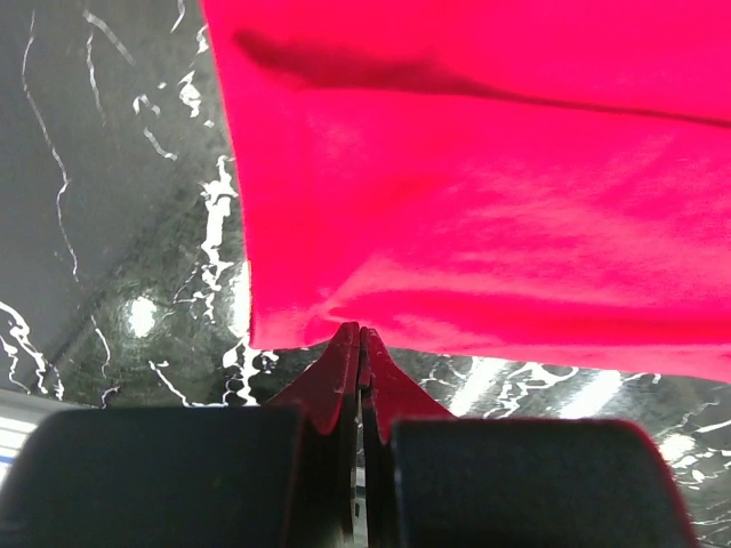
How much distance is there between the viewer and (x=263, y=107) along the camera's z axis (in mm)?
138

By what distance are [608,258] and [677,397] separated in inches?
4.48

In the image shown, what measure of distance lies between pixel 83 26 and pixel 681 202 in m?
0.20

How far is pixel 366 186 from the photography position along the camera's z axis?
0.502ft

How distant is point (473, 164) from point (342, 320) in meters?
0.09

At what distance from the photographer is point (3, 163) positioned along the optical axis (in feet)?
0.55

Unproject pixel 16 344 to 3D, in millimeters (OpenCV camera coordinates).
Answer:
(-191, 36, 240)

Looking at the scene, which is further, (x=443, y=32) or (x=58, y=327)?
(x=58, y=327)

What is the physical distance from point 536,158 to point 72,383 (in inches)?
10.87

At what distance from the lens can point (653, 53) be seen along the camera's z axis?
121mm

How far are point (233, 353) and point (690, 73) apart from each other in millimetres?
214

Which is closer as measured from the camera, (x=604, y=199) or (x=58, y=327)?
(x=604, y=199)

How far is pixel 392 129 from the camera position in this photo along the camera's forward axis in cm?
13.8

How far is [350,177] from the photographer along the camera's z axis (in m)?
0.15

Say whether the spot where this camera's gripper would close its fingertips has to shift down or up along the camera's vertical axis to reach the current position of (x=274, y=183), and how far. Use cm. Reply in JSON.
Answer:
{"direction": "up", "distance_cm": 5.2}

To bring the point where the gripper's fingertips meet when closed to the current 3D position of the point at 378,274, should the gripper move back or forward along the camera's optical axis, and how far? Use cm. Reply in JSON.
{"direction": "forward", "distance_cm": 2.5}

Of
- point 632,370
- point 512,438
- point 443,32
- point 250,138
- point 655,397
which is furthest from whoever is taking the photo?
point 655,397

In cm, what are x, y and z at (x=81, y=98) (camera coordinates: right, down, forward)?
(-9.6, -6.0, 14.8)

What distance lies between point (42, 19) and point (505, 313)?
7.39 inches

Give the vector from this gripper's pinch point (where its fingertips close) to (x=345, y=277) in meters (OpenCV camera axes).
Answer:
(-0.007, -0.019, 0.027)

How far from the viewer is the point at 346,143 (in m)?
0.14

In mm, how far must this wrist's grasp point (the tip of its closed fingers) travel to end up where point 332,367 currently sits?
47

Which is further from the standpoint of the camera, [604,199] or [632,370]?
[632,370]

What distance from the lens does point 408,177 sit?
0.489 ft

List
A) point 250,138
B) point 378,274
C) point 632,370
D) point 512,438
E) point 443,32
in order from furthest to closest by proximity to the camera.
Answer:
point 632,370
point 378,274
point 250,138
point 443,32
point 512,438

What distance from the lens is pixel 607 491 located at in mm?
30

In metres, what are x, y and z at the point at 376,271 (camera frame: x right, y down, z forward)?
(0.004, -0.003, 0.173)
